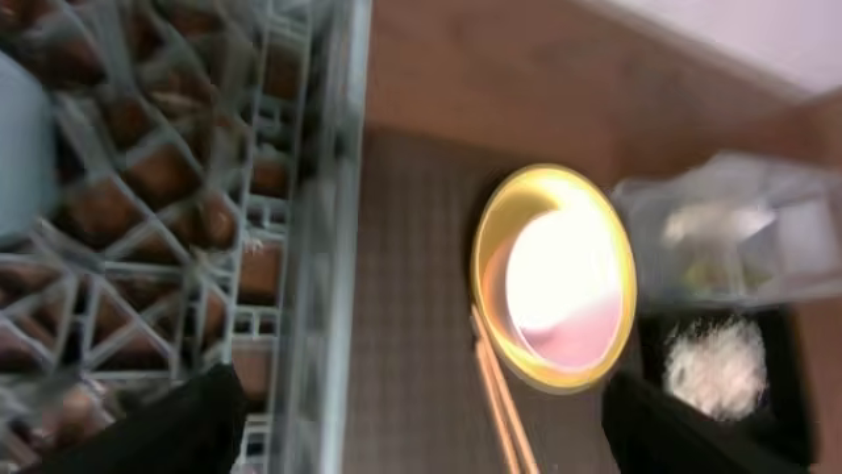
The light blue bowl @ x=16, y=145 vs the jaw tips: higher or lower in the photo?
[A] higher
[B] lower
[A]

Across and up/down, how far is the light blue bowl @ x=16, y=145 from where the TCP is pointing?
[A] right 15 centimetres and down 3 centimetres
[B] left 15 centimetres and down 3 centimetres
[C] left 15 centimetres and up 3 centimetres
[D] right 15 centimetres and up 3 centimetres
[C]

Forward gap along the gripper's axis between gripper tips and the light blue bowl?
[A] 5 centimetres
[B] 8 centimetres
[B]

